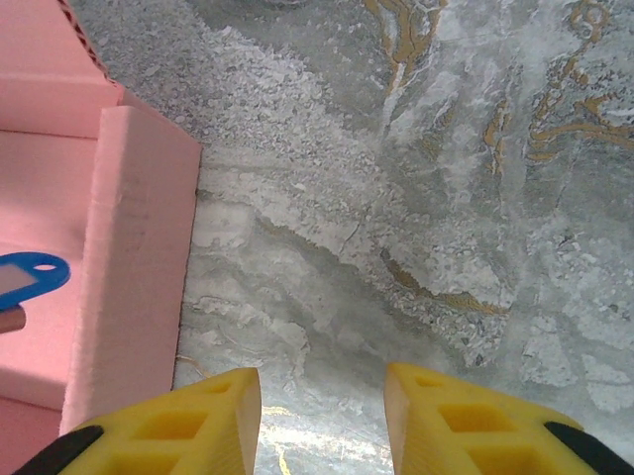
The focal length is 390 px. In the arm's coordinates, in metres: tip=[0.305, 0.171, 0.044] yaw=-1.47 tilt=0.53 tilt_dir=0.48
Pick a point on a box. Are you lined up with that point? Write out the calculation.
Box: pixel (100, 173)
Going straight down, the gripper lands at: (341, 354)
Offset right in the image ≈ -0.048 m
Offset up in the image ≈ 0.051 m
Image right, in the arm's axes = (cos(yaw), sin(yaw)) = (cos(-1.47), sin(-1.47)) = (0.101, -0.995)
Image up, in the arm's axes = (-sin(yaw), cos(yaw)) = (0.995, 0.101)
Move = offset right × image right + offset up × image up = -0.048 × (0.101, -0.995) + 0.051 × (0.995, 0.101) = (0.046, 0.053) m
New position = tip + move = (0.305, 0.171) + (0.046, 0.053) = (0.351, 0.224) m
Distance to move = √(0.046² + 0.053²) = 0.070 m
Lined up (within 0.02 m)? 0.070 ≥ 0.02, so no
